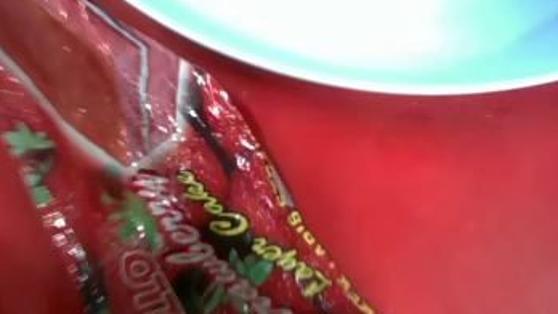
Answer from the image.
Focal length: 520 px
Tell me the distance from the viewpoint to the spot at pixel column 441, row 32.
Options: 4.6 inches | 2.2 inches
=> 4.6 inches
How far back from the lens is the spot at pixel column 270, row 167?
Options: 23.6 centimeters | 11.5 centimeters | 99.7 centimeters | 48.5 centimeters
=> 11.5 centimeters
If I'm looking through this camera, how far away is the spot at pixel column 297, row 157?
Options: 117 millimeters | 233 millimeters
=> 117 millimeters
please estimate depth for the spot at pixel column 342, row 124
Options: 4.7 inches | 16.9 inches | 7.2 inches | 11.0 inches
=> 4.7 inches
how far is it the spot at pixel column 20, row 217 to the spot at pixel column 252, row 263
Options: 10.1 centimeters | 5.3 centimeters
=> 5.3 centimeters
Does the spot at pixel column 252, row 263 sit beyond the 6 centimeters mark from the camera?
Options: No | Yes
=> Yes
